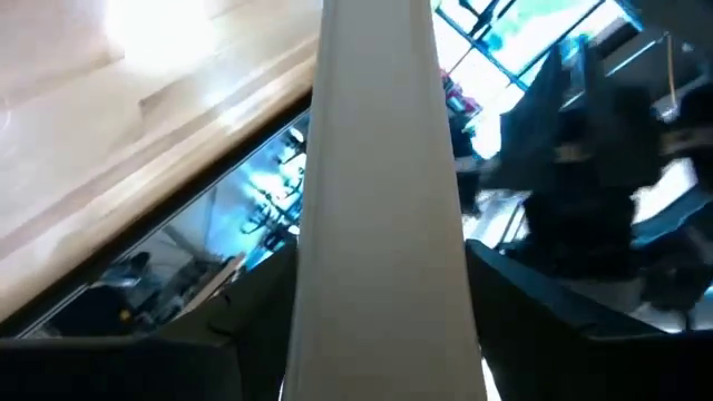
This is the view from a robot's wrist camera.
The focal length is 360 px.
**Question:** For alignment with the strip at [379, 201], what lateral step should the arm take in inches?
**Answer:** 0.2 inches to the left

**Question:** Relative to the claw's center line in the wrist camera, how far up or down is the strip at [379, 201] in inches?
**Answer:** 1.0 inches up

